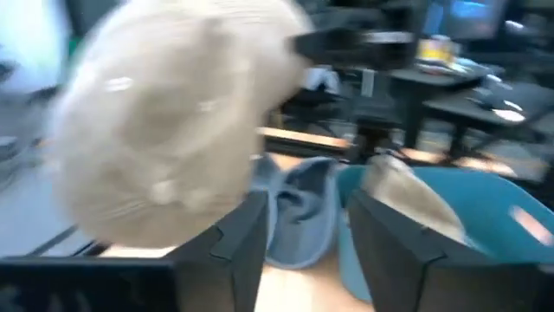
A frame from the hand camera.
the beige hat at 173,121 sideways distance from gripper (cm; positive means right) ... -9
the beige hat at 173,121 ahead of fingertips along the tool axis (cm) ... 10
